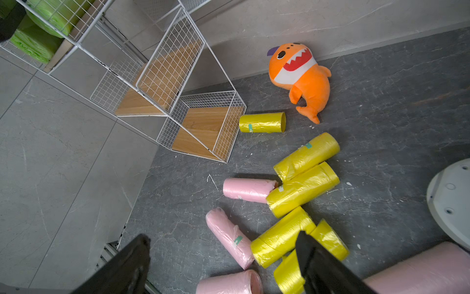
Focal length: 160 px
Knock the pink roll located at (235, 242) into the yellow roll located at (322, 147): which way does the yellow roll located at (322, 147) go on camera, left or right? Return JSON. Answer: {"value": "right"}
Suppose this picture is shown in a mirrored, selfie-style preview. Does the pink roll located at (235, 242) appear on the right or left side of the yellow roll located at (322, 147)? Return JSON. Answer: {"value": "right"}
